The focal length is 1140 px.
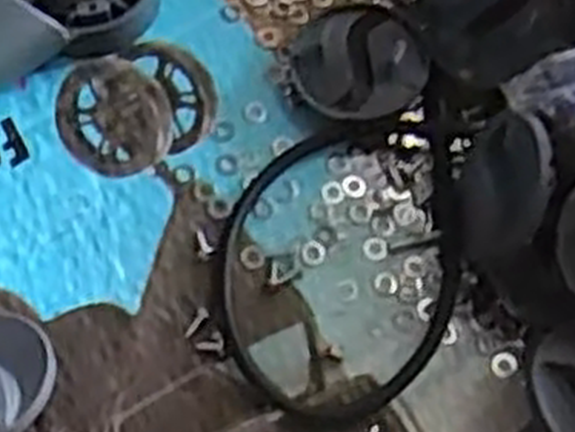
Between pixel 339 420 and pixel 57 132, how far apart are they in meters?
0.171

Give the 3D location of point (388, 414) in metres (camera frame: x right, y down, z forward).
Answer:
(0.039, 0.078, 0.442)

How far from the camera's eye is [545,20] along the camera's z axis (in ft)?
1.531

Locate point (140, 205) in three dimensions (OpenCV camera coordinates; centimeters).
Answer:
(-6.1, -0.4, 47.3)

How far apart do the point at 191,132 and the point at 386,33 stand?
0.093 metres

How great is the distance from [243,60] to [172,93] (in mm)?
35

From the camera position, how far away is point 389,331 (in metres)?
0.459

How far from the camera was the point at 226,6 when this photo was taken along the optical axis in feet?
1.681

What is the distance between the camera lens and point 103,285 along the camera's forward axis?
0.459 meters

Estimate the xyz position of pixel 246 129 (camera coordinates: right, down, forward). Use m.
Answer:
(-0.018, -0.037, 0.490)

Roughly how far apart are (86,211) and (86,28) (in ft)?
0.257

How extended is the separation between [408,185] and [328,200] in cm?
3.5

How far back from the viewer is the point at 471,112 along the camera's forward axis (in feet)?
1.600

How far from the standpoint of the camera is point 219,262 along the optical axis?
46.3 cm

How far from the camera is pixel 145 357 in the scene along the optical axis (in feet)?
1.467

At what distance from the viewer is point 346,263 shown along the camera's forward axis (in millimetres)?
468

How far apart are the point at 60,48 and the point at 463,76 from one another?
0.557 ft

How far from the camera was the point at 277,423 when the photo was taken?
44.1 cm
